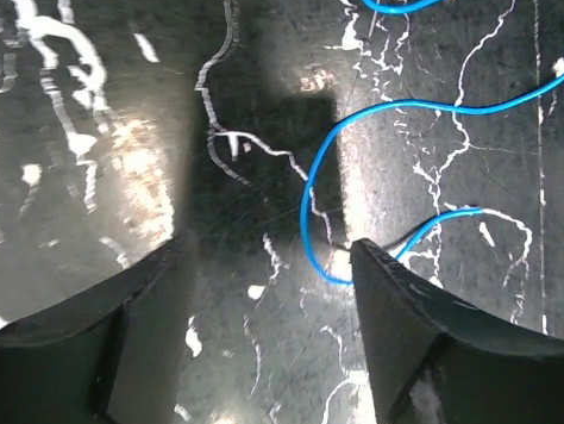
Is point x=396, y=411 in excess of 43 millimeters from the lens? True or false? True.
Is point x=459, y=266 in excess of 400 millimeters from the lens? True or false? False.
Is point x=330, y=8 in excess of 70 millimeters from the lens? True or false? True.
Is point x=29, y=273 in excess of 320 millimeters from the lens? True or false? False.
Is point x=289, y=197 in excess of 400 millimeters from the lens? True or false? False.
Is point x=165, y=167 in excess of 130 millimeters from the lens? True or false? True.
